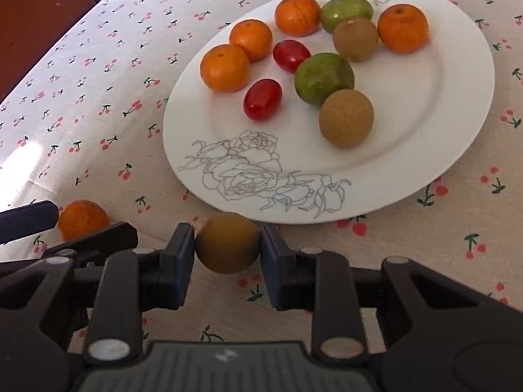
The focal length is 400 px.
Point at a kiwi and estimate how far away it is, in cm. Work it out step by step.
Position in the image: (346, 115)
Opposite edges: (346, 89), (346, 148)
Size in the image = 148 - 89 = 59 px
Actual size: about 2.9 cm
Distance = focal length * actual size / size in the image = 400 * 2.9 / 59 = 19.7 cm
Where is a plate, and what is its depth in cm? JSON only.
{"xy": [276, 170], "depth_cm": 20.4}
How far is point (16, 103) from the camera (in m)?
0.406
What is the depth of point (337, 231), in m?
0.171
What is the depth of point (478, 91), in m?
0.169
